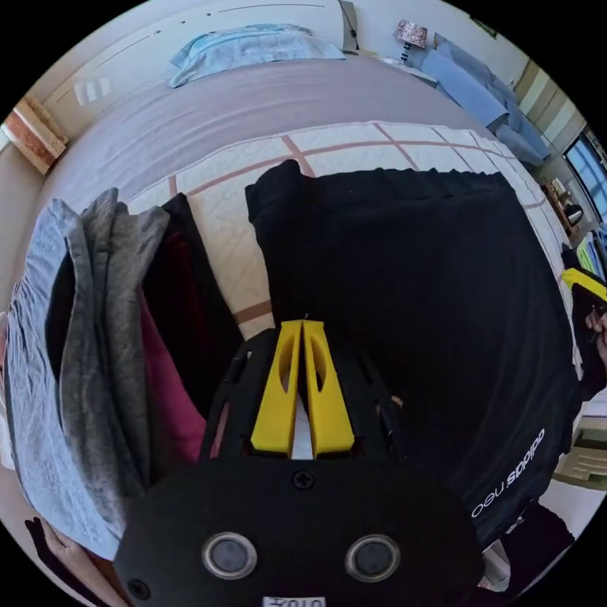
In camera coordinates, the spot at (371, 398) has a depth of 2.8 in.
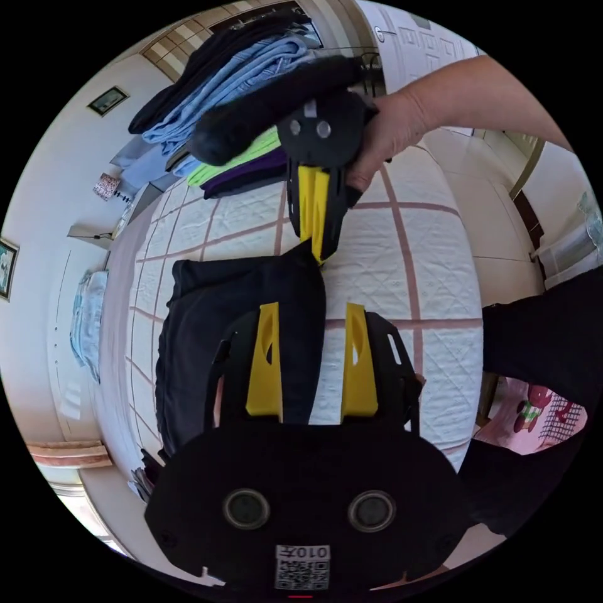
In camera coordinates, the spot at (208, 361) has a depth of 10.1 in.
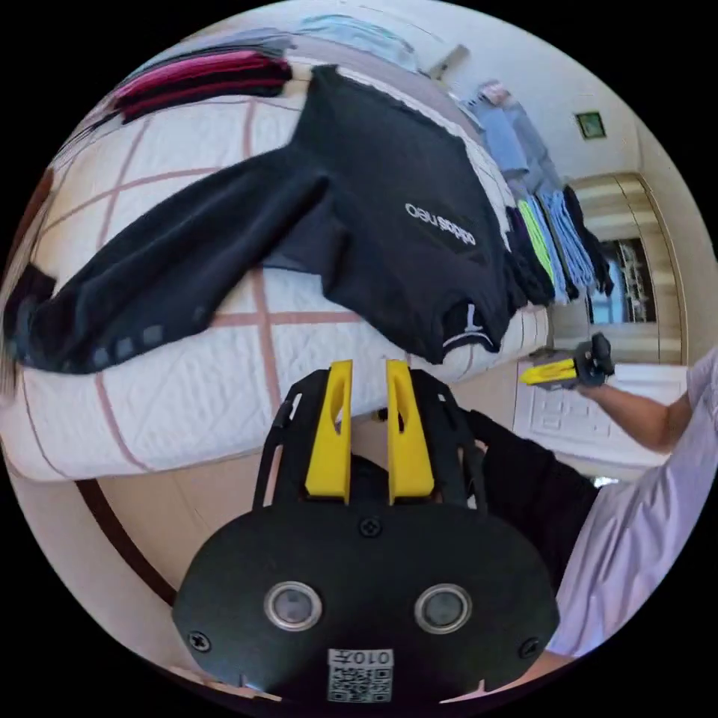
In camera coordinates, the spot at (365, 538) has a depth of 1.7 in.
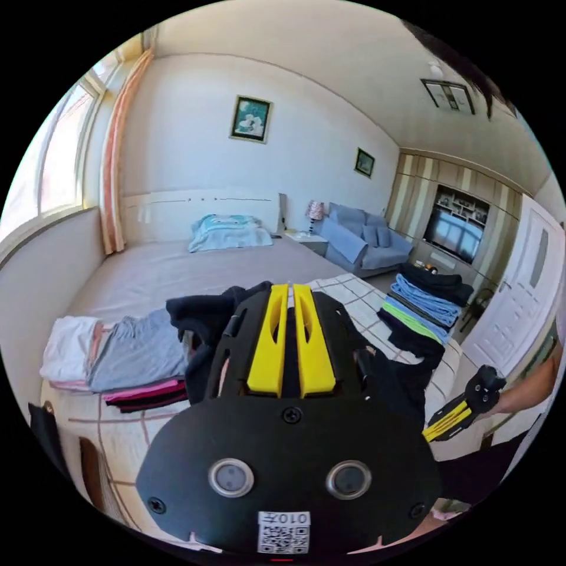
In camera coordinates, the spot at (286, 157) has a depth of 61.5 in.
